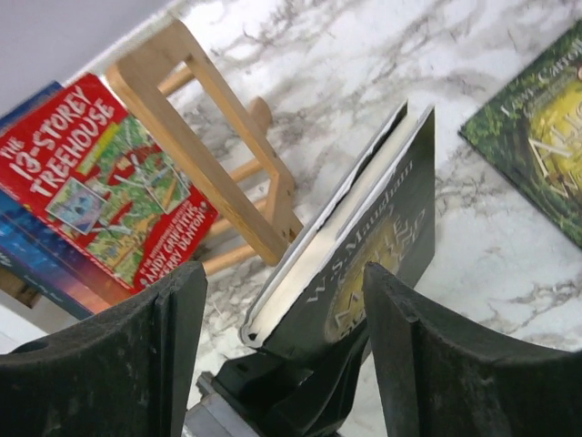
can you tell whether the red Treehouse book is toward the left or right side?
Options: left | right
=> left
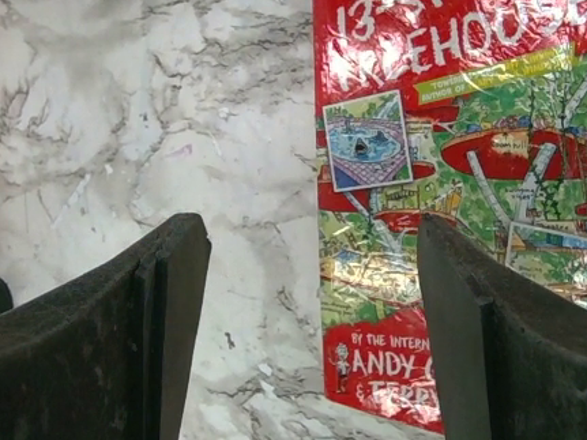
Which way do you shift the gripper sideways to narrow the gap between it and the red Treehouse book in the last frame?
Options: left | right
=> right
